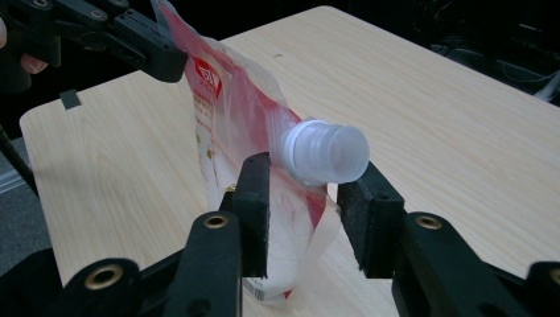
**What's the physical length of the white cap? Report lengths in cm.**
2.6

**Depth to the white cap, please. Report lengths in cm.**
7.6

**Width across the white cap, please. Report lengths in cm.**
1.7

